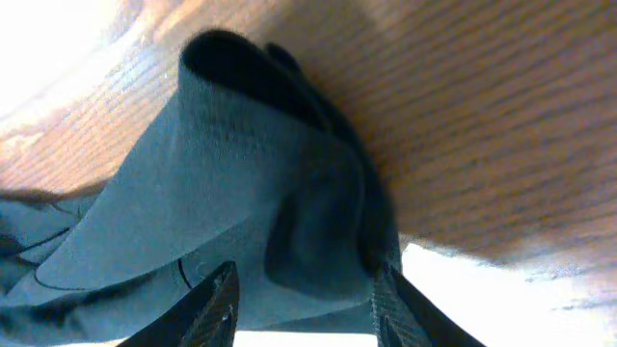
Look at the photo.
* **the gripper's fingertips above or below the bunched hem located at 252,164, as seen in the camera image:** Below.
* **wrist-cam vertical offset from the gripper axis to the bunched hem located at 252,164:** Up 4.0 cm.
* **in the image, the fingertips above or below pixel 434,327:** Above.
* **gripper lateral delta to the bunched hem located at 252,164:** Left 1.3 cm.
